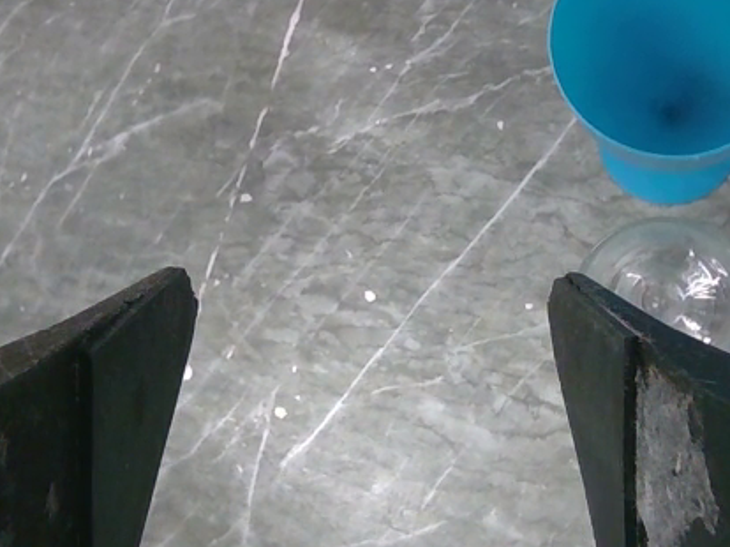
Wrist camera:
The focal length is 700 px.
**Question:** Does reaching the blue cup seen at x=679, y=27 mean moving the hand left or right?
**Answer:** right

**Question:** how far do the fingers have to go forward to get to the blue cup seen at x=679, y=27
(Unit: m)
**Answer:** 0.161

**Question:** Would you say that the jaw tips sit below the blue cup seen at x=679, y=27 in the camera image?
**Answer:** yes

